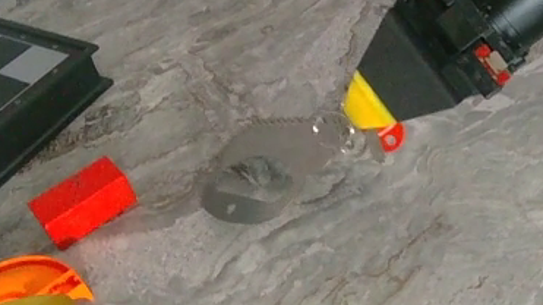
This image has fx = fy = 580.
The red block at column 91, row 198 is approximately four centimetres in width.
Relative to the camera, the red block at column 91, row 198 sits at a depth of thirty-nine centimetres.
